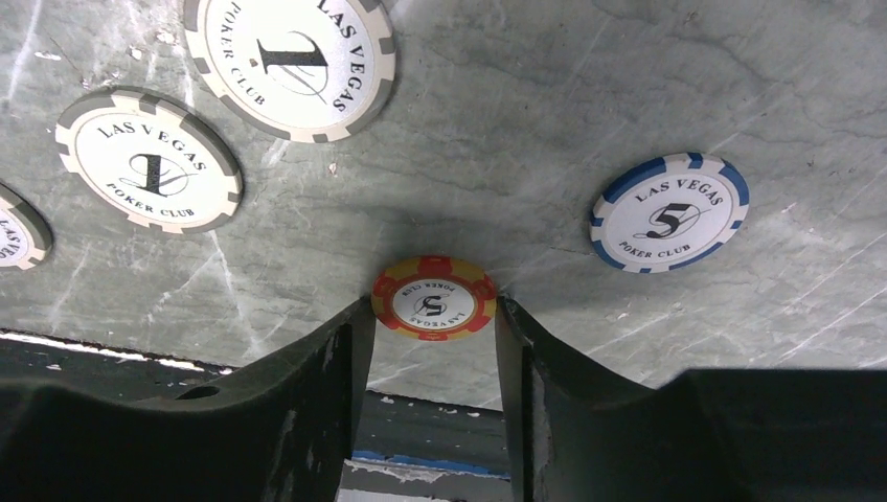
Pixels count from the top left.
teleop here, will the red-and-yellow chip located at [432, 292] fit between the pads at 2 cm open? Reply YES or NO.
NO.
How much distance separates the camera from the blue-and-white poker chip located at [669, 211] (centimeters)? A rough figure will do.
12 cm or so.
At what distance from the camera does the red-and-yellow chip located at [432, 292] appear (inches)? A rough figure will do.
I'd estimate 5 in.
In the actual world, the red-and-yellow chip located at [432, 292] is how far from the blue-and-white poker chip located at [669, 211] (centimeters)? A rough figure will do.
About 7 cm, straight-line.
